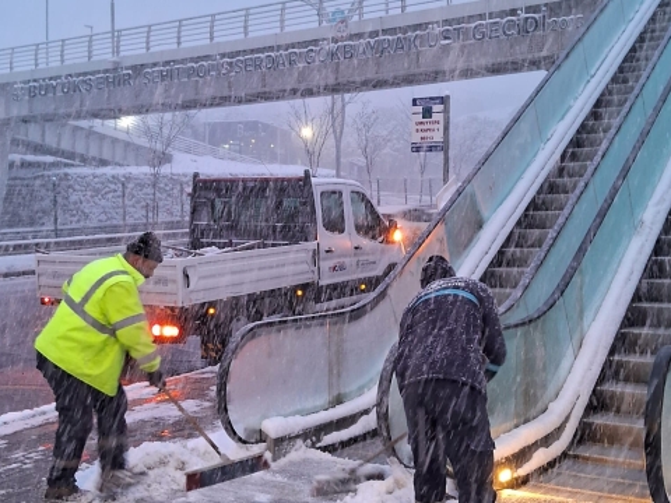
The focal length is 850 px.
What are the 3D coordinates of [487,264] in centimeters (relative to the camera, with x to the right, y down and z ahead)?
(175, 15, 988)

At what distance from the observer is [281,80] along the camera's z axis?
2834 cm

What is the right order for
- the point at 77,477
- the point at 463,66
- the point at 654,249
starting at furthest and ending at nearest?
1. the point at 463,66
2. the point at 654,249
3. the point at 77,477

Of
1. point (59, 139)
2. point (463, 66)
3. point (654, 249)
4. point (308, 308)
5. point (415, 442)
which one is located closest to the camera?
point (415, 442)

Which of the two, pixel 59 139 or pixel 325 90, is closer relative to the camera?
pixel 325 90

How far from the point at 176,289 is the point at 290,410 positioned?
8.23ft

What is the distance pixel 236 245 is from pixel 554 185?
4.26 m

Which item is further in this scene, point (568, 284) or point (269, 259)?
point (269, 259)

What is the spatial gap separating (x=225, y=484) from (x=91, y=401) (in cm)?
115

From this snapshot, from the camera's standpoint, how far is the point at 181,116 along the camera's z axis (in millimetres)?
58692

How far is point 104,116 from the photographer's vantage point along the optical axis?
35.3 metres

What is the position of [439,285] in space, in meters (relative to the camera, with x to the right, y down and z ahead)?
(0.61, 0.20, 5.02)

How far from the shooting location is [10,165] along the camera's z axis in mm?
51032

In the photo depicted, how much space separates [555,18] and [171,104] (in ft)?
47.8

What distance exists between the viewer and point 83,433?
5.86 meters

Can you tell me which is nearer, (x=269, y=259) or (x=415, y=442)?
(x=415, y=442)

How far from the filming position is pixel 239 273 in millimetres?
10017

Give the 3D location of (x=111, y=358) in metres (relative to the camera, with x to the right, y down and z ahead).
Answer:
(-1.53, 0.73, 5.80)

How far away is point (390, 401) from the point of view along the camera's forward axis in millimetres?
6323

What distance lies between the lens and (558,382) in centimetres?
727

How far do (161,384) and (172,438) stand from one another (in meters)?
1.70

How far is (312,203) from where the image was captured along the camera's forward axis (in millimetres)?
11105

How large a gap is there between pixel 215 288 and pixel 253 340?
2877mm
